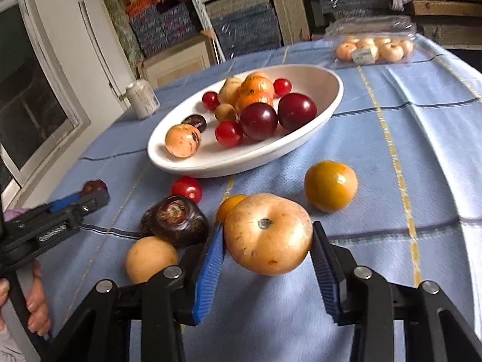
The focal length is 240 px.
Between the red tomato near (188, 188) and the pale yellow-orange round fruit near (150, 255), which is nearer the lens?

pale yellow-orange round fruit

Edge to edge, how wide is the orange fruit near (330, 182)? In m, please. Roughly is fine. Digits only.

0.04

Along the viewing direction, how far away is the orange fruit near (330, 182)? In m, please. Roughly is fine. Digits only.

0.15

